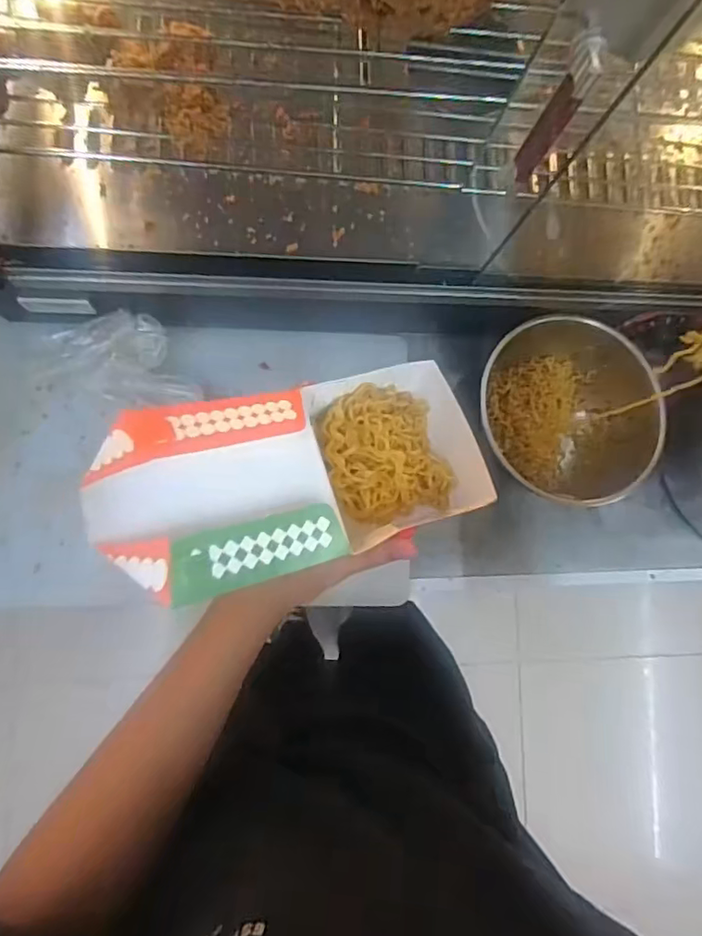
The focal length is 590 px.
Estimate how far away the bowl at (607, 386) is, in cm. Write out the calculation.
Edges: (572, 315), (572, 505)
True span ≈ 19.6 cm
Apparent span = 505 - 315 = 190 px
Distance from the camera = focal length * true span / apparent span = 590 * 19.6 / 190 = 60.9 cm
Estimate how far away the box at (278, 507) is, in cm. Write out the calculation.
Edges: (87, 531), (461, 408)
True span ≈ 24.4 cm
Apparent span = sqrt((461 - 87)^2 + (531 - 408)^2) = 394 px
Distance from the camera = focal length * true span / apparent span = 590 * 24.4 / 394 = 36.5 cm
